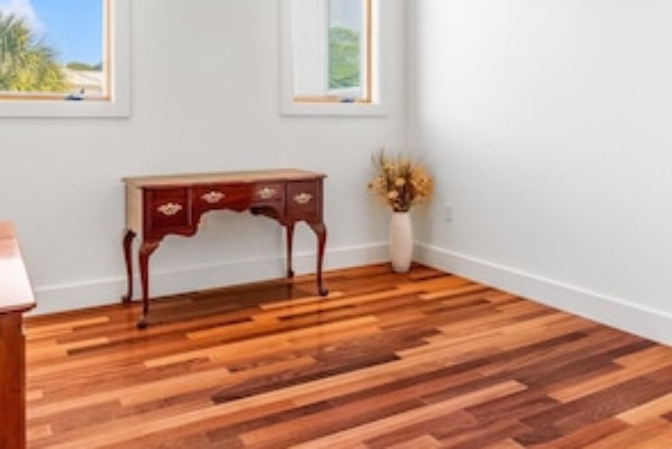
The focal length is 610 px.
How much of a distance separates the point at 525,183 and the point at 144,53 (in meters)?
2.38

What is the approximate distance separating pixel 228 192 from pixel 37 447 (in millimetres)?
1595

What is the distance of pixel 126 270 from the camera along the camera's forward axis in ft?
11.8

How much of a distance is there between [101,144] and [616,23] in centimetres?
286

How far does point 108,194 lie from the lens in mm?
3478

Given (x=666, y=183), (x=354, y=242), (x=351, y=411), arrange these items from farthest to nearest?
(x=354, y=242) → (x=666, y=183) → (x=351, y=411)

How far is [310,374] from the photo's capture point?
105 inches

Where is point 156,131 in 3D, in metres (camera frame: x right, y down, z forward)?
(-1.08, -0.58, 3.56)

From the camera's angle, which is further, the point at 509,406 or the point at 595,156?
the point at 595,156

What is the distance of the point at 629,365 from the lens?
2.77 meters

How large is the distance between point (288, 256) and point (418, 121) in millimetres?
1376

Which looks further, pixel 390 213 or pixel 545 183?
pixel 390 213

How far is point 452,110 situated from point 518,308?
4.49 feet

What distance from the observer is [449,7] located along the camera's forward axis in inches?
157

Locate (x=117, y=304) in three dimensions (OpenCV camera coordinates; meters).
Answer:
(-1.25, 0.42, 3.58)

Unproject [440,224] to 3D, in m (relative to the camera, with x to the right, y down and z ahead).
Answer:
(0.73, -0.04, 4.32)

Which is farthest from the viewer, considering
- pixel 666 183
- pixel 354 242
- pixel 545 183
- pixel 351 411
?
pixel 354 242

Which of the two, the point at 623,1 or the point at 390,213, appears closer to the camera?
the point at 623,1

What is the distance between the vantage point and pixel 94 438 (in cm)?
217

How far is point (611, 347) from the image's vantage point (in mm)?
2968

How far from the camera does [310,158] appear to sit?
13.5 feet

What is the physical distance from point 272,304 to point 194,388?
1.07 metres

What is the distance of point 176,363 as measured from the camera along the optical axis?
2.78 metres
